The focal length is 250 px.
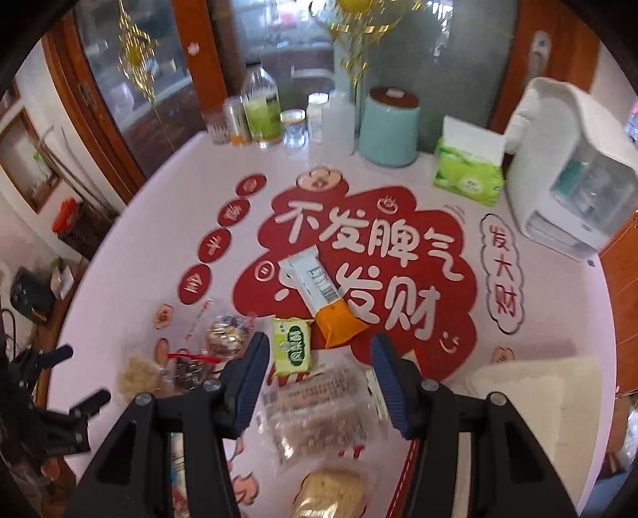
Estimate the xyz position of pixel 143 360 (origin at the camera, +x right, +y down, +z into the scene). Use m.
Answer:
(-0.224, 0.110, 0.236)

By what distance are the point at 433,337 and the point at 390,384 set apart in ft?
0.694

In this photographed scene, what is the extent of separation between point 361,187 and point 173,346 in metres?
0.375

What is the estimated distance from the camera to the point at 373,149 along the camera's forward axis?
0.393 metres

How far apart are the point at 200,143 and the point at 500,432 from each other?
696 millimetres

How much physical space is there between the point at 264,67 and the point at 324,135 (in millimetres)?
206

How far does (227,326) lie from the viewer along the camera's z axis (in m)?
0.252

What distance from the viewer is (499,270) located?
0.984ft

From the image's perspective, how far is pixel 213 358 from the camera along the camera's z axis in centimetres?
24.6

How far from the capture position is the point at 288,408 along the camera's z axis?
19.7 cm

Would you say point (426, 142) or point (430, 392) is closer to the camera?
point (430, 392)

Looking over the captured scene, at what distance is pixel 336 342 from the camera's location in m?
0.256

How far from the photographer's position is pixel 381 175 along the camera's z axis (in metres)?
0.400

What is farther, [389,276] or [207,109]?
[207,109]

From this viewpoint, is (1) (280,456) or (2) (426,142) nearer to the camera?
(1) (280,456)

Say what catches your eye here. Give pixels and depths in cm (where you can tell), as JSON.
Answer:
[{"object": "white-and-orange packet", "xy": [323, 299], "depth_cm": 27.4}, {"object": "teal canister", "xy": [388, 128], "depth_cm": 34.1}, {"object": "red decal", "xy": [358, 258], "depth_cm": 32.0}, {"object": "green tissue box", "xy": [469, 172], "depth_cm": 32.9}, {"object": "white bin", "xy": [534, 399]}, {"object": "white appliance", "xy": [575, 175]}]

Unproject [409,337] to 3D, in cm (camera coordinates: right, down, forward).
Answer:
(10.5, 7.4, 26.6)

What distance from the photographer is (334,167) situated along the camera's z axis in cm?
41.4
